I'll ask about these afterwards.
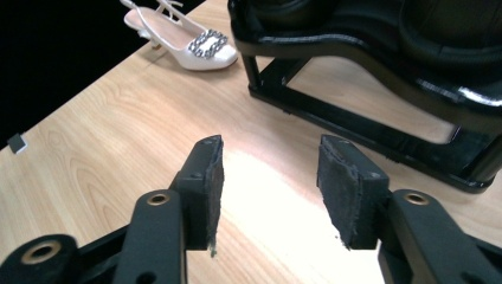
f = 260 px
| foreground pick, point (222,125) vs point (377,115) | Point (377,115). |
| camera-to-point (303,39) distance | 0.22 m. |
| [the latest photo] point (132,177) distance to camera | 0.32 m. |
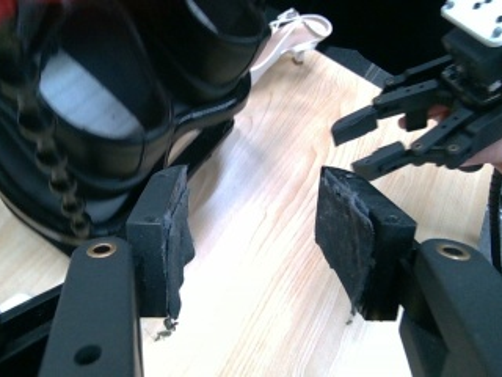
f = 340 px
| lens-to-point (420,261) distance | 0.07 m. |
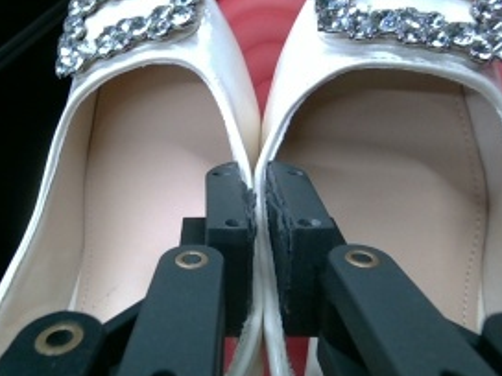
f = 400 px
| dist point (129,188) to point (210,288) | 0.11 m. |
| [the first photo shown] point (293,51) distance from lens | 0.23 m. |
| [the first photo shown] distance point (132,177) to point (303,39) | 0.25 m. |
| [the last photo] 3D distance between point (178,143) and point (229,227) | 0.09 m. |
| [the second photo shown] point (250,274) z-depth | 0.38 m. |
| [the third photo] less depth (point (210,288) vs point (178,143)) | Point (210,288). |
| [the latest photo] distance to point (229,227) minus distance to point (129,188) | -0.09 m. |
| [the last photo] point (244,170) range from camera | 0.11 m. |
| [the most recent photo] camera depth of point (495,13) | 0.11 m. |
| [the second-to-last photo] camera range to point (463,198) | 0.52 m. |
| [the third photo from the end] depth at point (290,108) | 0.31 m. |
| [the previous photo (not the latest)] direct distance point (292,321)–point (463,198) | 0.33 m. |
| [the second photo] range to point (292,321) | 0.37 m. |
